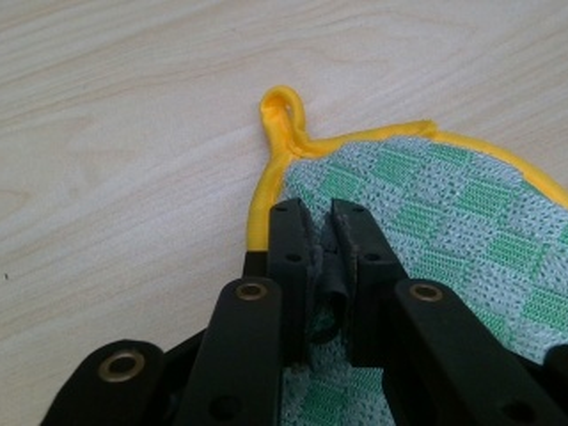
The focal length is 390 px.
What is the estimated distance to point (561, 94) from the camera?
0.480 ft

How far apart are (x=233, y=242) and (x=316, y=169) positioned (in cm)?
4.3

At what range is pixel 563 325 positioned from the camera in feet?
0.293

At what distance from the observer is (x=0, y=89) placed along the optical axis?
0.529ft

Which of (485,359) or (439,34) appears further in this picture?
(439,34)

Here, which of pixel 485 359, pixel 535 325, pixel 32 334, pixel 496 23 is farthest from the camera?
pixel 496 23

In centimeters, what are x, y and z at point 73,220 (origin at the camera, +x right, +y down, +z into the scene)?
(-7.9, 0.3, 14.4)

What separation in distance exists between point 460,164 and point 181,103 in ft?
0.350

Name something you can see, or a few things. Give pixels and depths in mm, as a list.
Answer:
- pot holder (476,240): 96 mm

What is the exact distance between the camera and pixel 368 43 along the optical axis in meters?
0.157

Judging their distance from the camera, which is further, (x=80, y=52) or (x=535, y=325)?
(x=80, y=52)

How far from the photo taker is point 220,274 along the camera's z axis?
0.444 feet

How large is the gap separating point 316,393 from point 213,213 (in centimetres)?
7.5

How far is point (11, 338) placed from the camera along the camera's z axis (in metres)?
0.133

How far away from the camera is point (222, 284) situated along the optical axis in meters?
0.134

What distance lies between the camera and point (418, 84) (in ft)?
0.495

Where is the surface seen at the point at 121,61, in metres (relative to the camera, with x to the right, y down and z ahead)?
(-0.068, -0.064, 0.161)

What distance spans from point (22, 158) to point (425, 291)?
0.514ft
